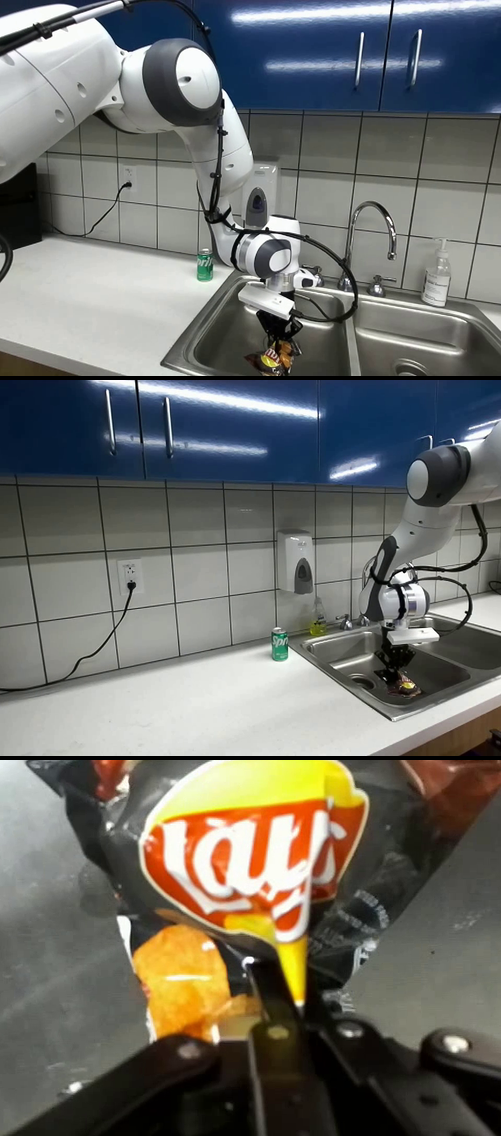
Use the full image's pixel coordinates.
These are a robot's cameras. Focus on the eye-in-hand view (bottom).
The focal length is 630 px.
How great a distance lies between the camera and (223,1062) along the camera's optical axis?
0.395 ft

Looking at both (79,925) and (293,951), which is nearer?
(293,951)

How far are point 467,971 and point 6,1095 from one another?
0.201m

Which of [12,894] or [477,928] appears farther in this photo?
[477,928]

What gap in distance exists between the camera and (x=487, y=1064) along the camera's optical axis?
0.118m

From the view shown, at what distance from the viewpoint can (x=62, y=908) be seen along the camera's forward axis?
0.244 m

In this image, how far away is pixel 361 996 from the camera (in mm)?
272

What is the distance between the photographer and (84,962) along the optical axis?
0.253 m

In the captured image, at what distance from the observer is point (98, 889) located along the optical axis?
244mm

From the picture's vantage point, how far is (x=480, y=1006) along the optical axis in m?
0.277

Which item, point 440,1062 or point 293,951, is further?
point 293,951

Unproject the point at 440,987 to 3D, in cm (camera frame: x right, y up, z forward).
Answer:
(7.6, -1.6, 27.3)

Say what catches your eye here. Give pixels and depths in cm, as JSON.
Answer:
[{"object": "black snack packet", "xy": [253, 849], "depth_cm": 13.5}]

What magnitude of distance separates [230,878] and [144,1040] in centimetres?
14.9

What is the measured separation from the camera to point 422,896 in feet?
0.848

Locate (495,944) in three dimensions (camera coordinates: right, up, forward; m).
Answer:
(0.096, 0.001, 0.268)

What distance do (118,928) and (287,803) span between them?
0.439 ft
